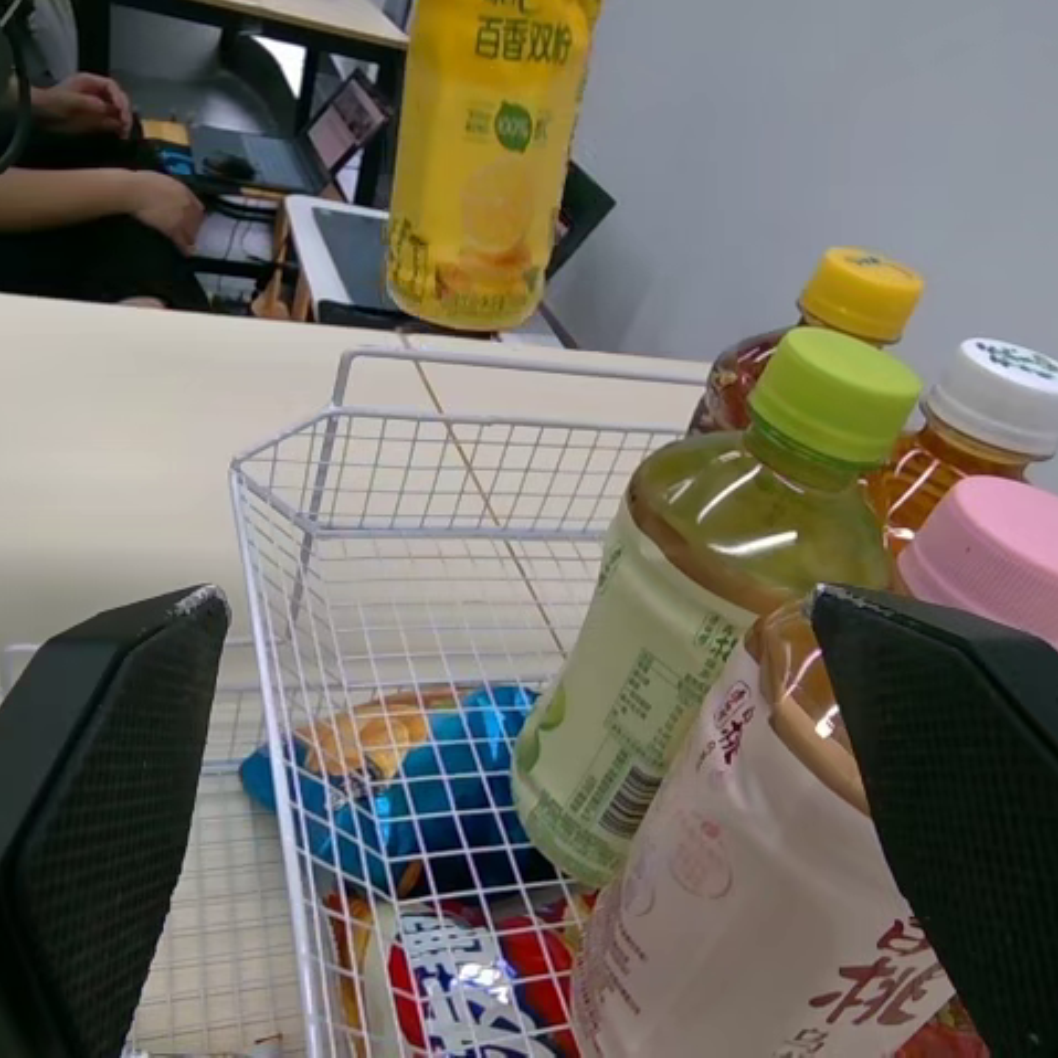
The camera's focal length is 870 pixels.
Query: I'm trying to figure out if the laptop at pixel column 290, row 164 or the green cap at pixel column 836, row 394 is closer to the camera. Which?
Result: the green cap
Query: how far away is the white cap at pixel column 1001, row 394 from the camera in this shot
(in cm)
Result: 19.3 cm
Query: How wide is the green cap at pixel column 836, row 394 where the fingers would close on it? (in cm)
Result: 2.9 cm
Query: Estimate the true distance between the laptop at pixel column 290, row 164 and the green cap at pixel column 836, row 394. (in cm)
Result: 161.1 cm
